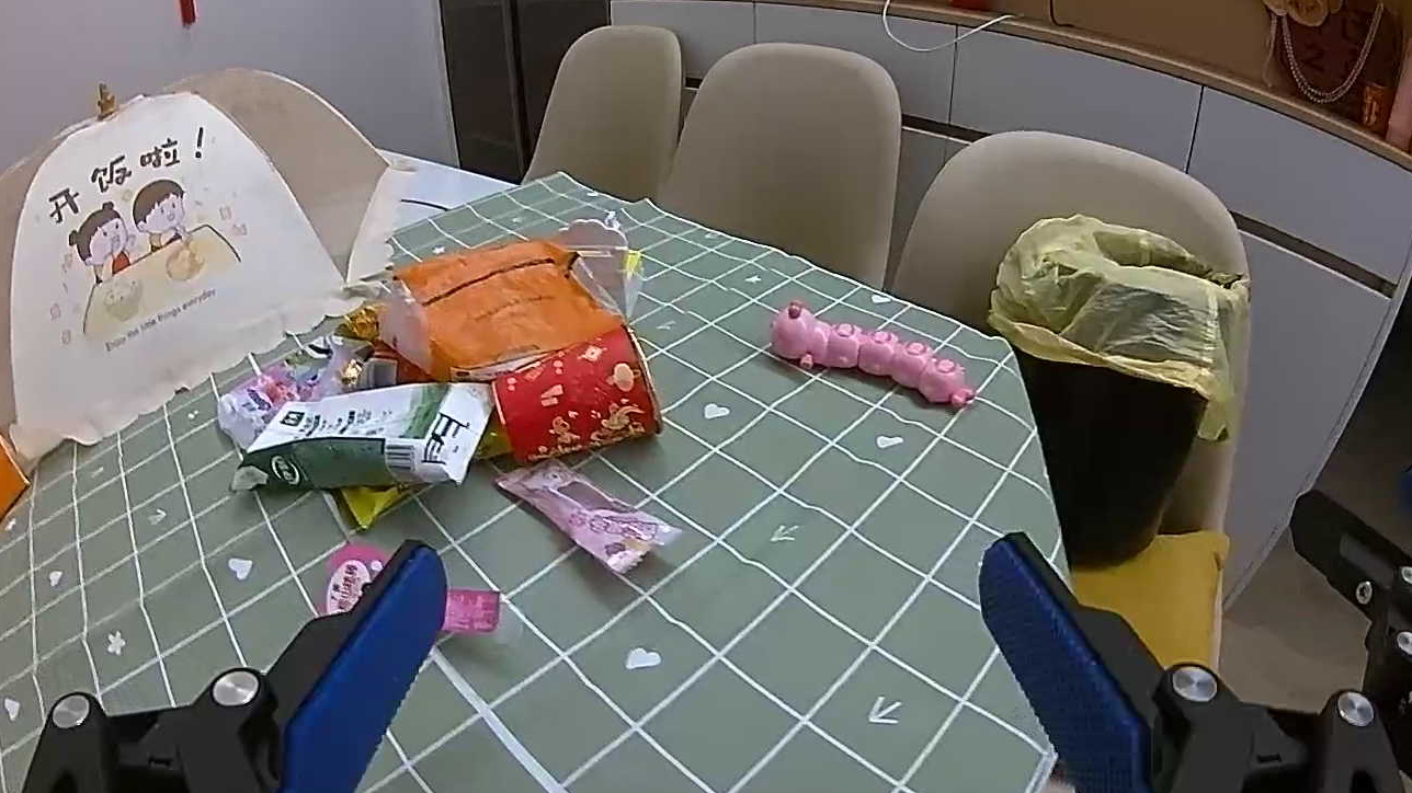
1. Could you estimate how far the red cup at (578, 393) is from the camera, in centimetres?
Its depth is about 35.3 centimetres.
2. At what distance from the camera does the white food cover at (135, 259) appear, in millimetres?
Its depth is about 419 millimetres.
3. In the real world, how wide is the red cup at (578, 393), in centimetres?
That'd be about 5.8 centimetres.
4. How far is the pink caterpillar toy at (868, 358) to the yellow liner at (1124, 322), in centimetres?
About 20.1 centimetres.
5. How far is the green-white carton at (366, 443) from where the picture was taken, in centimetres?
Its depth is about 31.4 centimetres.
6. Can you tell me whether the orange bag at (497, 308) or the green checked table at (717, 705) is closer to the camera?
Going with the green checked table.
